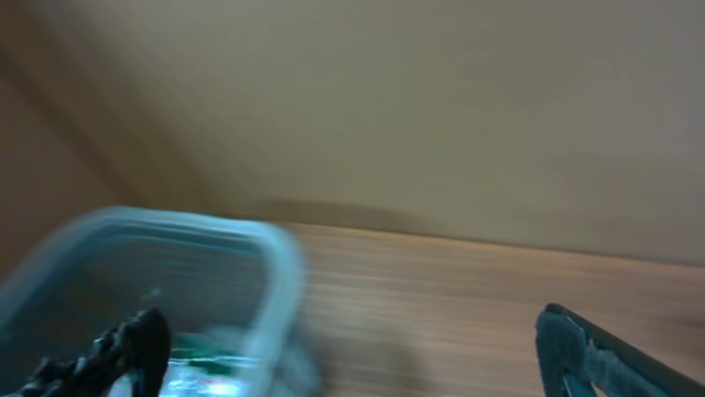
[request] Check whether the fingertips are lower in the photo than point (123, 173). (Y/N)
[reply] Y.
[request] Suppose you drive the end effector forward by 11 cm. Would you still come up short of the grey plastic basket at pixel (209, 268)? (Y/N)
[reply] Y.
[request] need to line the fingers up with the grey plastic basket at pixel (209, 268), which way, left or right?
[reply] Left.
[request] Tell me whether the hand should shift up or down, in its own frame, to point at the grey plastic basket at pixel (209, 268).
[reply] Down.
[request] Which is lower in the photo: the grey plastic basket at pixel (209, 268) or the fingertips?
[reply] The fingertips.
